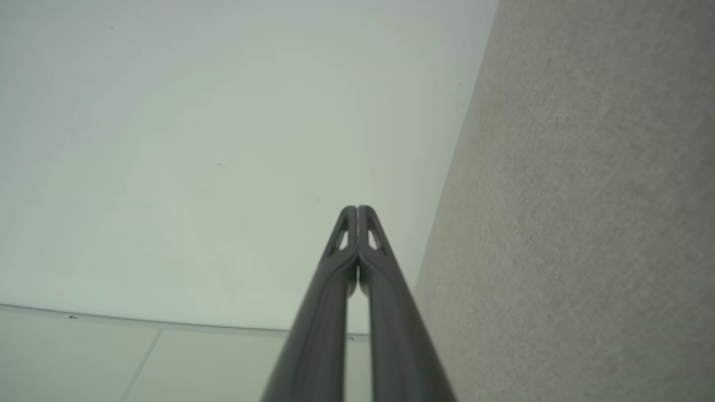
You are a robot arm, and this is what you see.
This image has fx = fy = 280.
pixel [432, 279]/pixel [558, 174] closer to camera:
pixel [558, 174]
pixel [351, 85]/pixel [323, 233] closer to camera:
pixel [351, 85]
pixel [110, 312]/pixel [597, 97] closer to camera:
pixel [597, 97]
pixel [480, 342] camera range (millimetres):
271
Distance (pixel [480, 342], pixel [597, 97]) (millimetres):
233
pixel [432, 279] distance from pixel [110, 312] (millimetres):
1209
